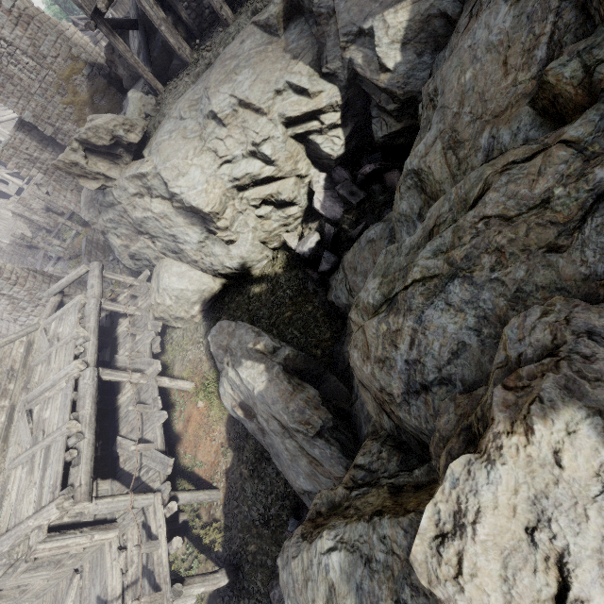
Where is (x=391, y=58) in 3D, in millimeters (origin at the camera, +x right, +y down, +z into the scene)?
(2376, -6475, 8047)

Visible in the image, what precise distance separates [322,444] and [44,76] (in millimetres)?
28662

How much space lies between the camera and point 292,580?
3.40m

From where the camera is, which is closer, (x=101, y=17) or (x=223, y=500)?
(x=223, y=500)

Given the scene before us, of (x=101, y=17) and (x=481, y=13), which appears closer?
(x=481, y=13)

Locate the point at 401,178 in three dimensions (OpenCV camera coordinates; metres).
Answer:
(2.19, -2.70, 6.63)

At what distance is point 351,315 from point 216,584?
9.99 metres

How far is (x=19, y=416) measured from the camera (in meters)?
10.3

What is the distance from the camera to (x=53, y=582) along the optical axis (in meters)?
10.5

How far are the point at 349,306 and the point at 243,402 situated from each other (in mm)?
4523

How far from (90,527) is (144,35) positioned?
19.4 metres

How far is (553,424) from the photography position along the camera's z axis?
1.58 m

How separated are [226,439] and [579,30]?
13456mm

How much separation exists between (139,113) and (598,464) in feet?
59.5

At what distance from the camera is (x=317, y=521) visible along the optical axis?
352 cm

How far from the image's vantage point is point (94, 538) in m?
9.31

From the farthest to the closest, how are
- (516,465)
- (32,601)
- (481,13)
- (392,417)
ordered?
(32,601) > (481,13) > (392,417) > (516,465)

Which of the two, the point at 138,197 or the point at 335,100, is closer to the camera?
the point at 335,100

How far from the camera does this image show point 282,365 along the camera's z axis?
26.7ft

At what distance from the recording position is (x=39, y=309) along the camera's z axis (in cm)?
1917

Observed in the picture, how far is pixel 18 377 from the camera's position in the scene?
11414 millimetres

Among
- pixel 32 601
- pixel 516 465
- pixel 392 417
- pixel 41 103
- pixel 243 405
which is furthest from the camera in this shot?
pixel 41 103

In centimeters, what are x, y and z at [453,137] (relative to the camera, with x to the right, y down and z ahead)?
(255, -278, 509)
